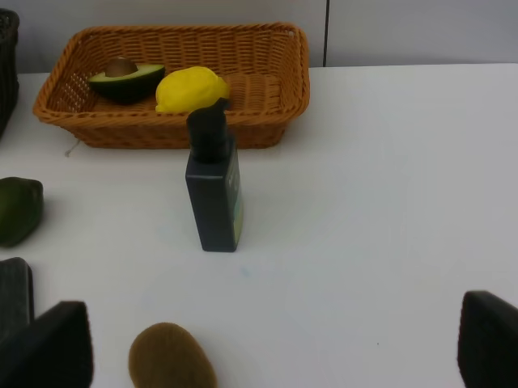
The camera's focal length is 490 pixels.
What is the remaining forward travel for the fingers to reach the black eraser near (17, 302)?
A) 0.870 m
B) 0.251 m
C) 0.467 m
B
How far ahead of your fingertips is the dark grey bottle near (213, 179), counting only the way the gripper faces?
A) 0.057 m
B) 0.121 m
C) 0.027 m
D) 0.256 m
D
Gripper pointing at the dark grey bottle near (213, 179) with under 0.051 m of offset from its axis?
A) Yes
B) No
B
